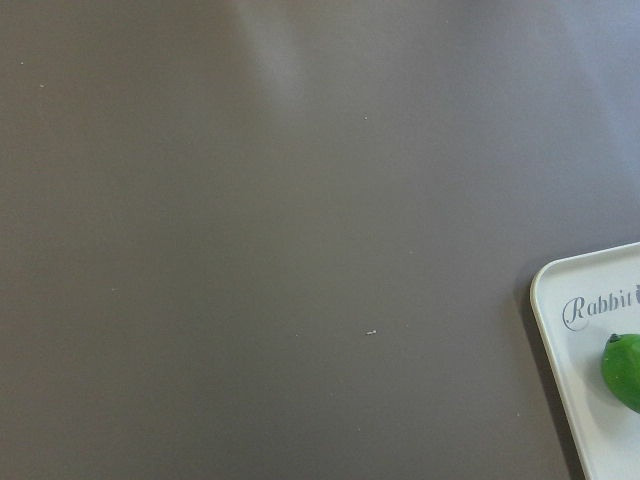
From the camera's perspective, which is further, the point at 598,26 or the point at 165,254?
the point at 598,26

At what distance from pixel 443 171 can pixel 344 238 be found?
0.114m

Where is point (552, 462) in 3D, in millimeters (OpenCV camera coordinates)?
(187, 178, 374)

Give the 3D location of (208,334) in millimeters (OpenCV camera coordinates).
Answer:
(-87, 71, 362)

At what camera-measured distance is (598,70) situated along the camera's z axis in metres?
0.478

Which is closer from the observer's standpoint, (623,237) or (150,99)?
(150,99)

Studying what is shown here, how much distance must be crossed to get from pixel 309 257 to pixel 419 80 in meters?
0.205

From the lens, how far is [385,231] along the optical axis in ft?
1.321

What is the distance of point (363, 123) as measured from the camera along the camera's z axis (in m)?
0.425

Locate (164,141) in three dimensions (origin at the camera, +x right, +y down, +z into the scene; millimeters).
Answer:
(-132, -86, 395)

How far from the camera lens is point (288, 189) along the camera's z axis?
1.313 ft

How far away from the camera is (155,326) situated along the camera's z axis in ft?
1.175

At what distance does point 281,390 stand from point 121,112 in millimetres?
267

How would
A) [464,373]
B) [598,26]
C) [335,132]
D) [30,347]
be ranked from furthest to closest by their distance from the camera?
[598,26]
[335,132]
[464,373]
[30,347]

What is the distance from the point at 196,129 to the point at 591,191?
14.56 inches

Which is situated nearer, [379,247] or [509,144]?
[379,247]

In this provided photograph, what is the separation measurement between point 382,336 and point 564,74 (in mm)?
329

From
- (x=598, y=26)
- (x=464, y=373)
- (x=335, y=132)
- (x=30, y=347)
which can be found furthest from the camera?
(x=598, y=26)

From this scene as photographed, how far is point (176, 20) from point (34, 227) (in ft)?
0.726

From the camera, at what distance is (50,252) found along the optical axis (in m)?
0.361

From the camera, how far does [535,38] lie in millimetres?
477

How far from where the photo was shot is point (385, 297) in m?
0.389

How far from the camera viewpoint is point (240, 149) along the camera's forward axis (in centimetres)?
40.3
